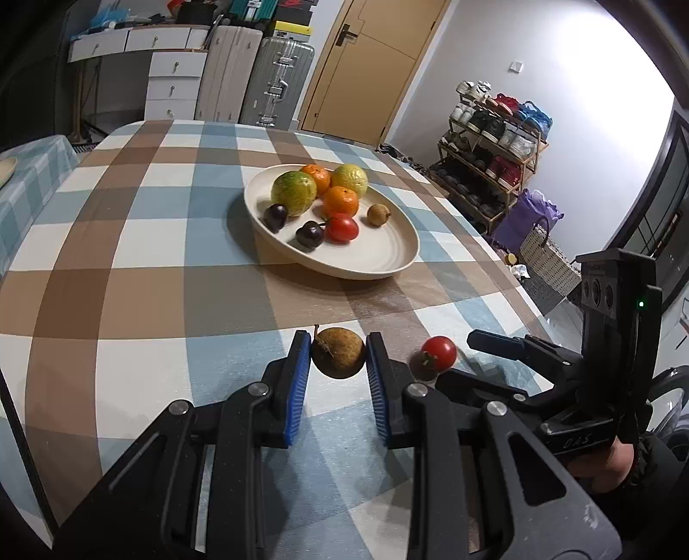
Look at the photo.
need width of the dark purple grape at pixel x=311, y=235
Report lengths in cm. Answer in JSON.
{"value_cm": 2.4}

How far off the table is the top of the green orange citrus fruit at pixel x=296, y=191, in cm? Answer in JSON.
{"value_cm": 5.3}

